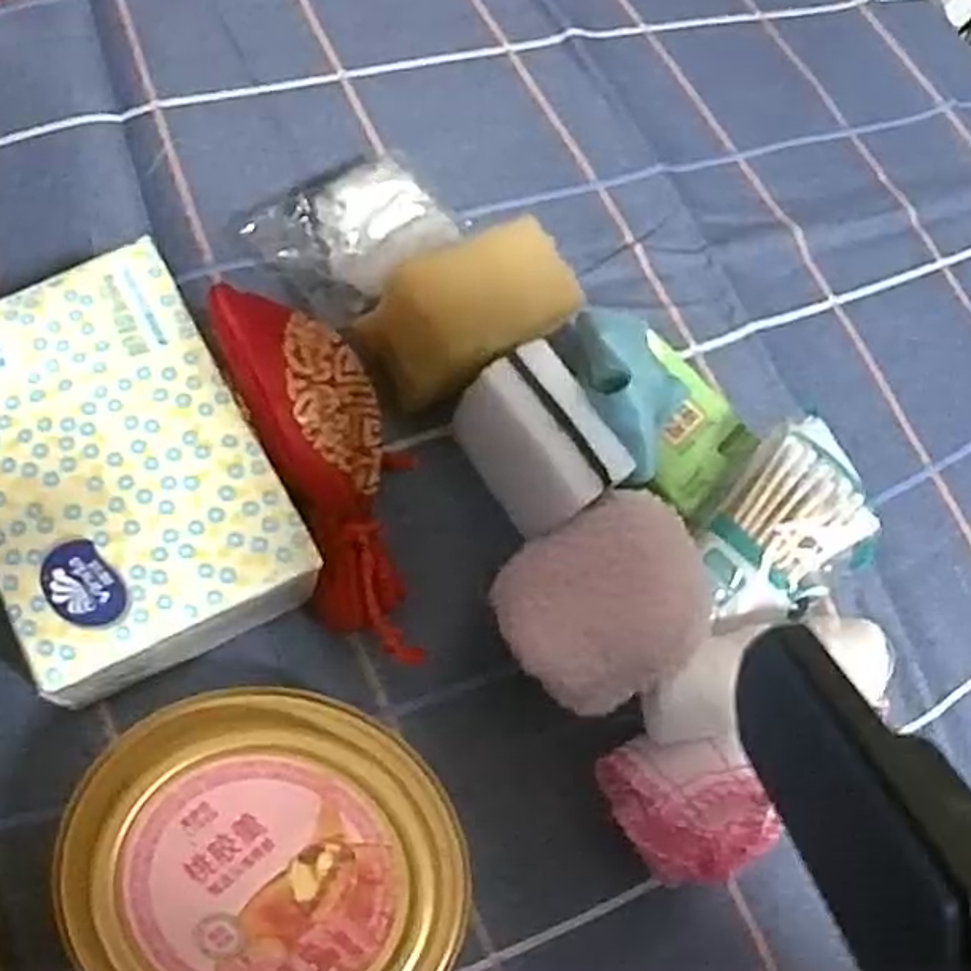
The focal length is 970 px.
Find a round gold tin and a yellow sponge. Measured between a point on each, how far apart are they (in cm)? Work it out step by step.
Round gold tin: pixel (261, 871), depth ≈ 23.7 cm
Yellow sponge: pixel (472, 297), depth ≈ 32.8 cm
Difference across the image ≈ 17.3 cm
Depth difference = 32.8 - 23.7 = 9.1 cm
Straight-line distance = sqrt(difference across the image^2 + depth difference^2) = sqrt(17.3^2 + 9.1^2) = 19.5 cm
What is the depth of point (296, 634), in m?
0.320
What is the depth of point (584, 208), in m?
0.424
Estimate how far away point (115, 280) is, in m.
0.317
